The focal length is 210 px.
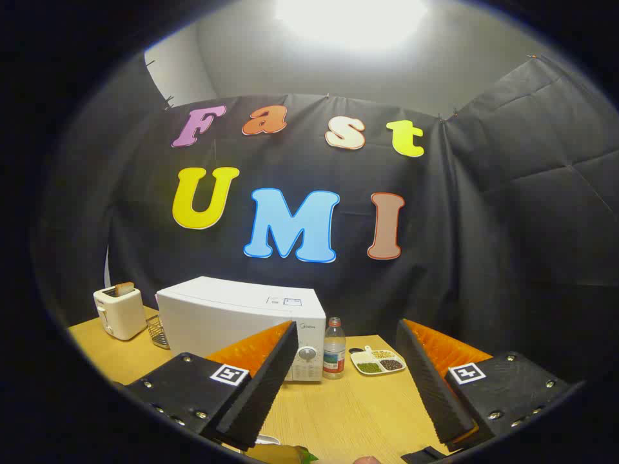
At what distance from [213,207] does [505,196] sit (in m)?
1.111

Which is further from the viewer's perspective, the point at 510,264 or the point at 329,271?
the point at 329,271

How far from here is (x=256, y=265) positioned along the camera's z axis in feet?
2.568

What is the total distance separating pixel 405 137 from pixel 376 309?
89.7cm

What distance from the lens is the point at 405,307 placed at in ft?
2.430

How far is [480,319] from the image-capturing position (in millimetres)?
494

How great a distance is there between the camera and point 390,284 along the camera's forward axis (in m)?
0.753

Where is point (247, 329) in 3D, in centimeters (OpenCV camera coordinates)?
(-13.7, 22.4, 38.0)

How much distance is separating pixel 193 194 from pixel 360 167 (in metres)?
0.738

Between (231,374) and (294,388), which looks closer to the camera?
(231,374)

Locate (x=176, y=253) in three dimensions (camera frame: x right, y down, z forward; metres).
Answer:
(-0.590, 0.096, 0.786)

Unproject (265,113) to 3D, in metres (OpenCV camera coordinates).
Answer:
(-0.256, -0.688, 0.904)

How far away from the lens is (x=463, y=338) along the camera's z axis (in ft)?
1.767

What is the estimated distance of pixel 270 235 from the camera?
79.9 centimetres

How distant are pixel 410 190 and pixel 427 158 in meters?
0.227

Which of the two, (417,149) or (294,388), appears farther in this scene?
(417,149)

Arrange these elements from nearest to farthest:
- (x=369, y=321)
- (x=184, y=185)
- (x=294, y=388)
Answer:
(x=294, y=388) < (x=369, y=321) < (x=184, y=185)

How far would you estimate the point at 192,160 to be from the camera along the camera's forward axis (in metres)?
0.860

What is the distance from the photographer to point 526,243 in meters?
0.381

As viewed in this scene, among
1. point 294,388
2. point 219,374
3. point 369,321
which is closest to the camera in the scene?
point 219,374

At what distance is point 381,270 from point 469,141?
2.536ft

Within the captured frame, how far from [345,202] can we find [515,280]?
0.697 meters

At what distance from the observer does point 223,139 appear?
87.8 cm
